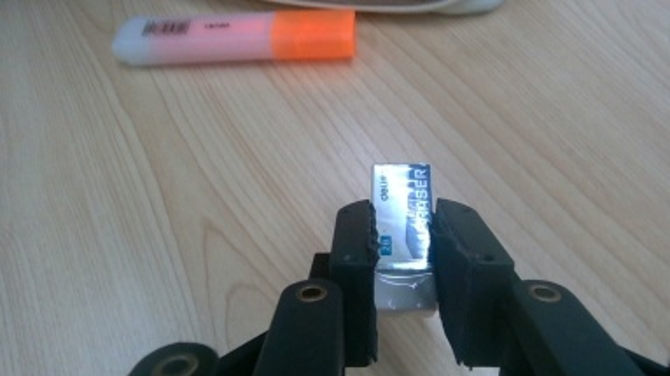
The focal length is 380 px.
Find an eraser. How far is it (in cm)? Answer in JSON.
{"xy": [403, 231], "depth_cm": 8.9}
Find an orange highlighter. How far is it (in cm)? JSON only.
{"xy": [237, 42], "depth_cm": 18.1}
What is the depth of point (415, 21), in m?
0.201
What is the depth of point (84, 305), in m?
0.138
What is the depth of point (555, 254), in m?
0.140
